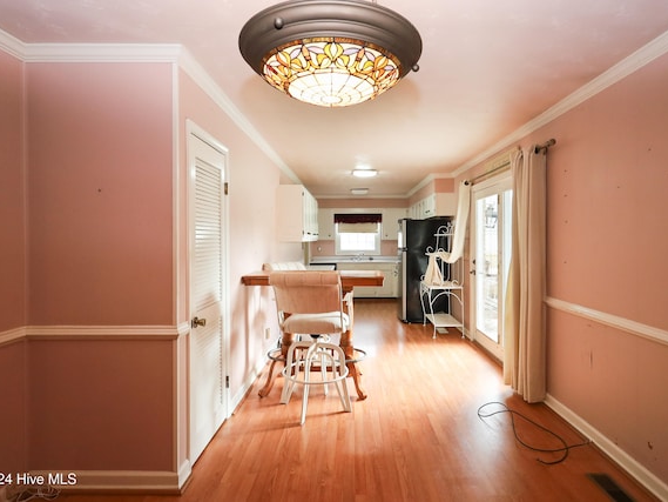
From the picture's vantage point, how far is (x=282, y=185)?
474 centimetres

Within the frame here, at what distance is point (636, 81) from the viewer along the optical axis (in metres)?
1.91

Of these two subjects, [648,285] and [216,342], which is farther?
[216,342]

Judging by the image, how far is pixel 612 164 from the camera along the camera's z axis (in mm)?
2109

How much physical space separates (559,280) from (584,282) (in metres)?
0.29

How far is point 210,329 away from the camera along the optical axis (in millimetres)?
2401

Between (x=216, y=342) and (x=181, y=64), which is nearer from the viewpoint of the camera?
(x=181, y=64)

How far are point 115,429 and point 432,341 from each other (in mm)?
3755

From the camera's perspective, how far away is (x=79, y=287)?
1921 mm

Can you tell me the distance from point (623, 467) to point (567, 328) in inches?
35.2

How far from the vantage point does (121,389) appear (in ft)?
6.34

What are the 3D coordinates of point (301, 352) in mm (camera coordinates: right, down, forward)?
(-315, 979, 3420)

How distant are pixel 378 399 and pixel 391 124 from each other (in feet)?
7.85

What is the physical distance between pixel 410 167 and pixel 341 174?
1164 mm

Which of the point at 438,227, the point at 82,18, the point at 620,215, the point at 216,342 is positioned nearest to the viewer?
the point at 82,18

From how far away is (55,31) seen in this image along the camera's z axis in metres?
1.75

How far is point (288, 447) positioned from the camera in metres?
2.31

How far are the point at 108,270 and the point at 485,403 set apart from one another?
2.88 m

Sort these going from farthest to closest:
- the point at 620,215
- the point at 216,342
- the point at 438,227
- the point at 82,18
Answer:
the point at 438,227
the point at 216,342
the point at 620,215
the point at 82,18

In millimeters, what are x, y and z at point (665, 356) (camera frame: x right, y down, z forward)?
(1716, 548, 1767)

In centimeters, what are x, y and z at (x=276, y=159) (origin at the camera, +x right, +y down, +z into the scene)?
(-71, -114, 441)

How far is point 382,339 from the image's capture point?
16.0ft

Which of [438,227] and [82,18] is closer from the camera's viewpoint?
[82,18]
